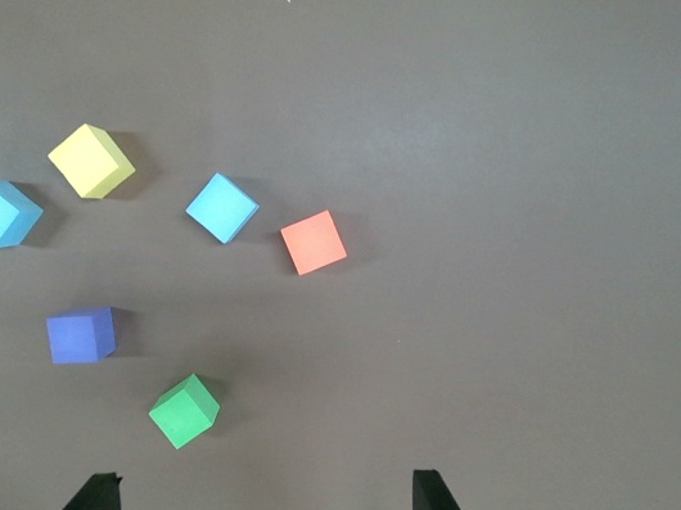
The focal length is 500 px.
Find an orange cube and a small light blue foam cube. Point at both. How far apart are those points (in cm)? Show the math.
Orange cube: pixel (315, 246), depth ~ 60.0 cm
Small light blue foam cube: pixel (221, 207), depth ~ 59.1 cm
Gap in the image plane ~ 12.0 cm
Depth gap = 60.0 - 59.1 = 0.9 cm
Distance = sqrt(gap in the image plane**2 + depth gap**2) = sqrt(12.0**2 + 0.9**2) = 12.0 cm
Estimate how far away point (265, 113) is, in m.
0.627
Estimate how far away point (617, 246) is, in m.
0.647
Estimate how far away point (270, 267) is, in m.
0.664
